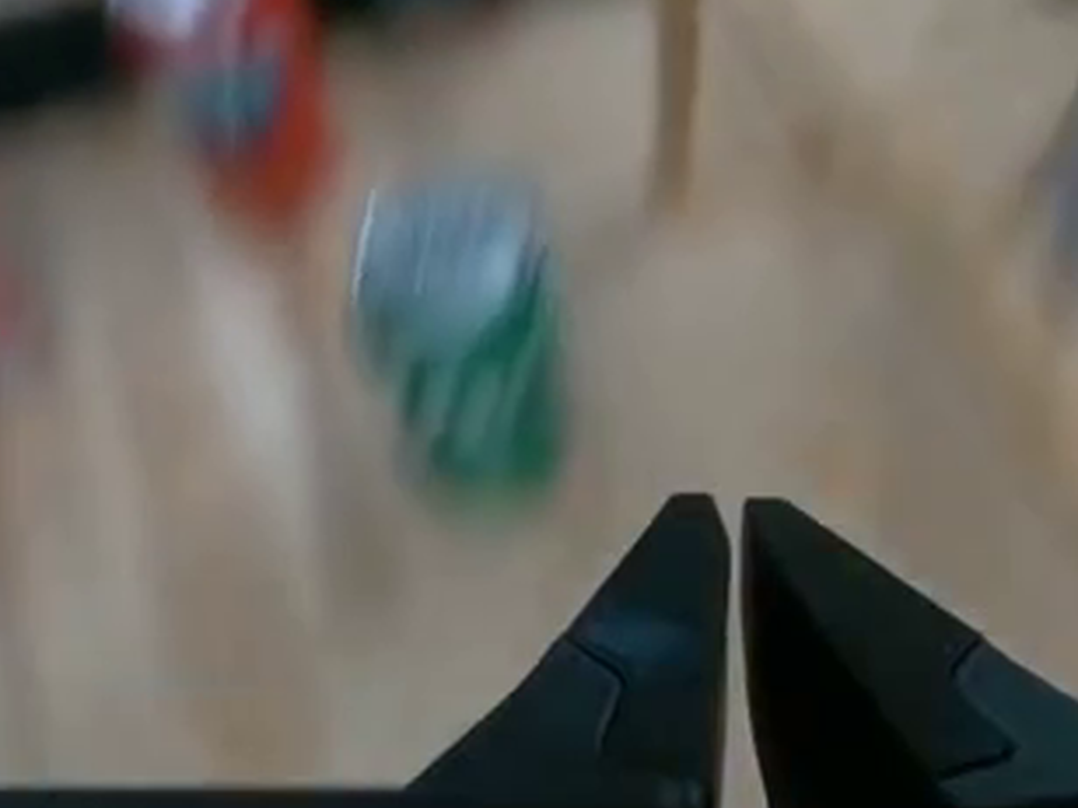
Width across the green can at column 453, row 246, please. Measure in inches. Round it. 2
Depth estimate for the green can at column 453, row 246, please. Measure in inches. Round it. 13
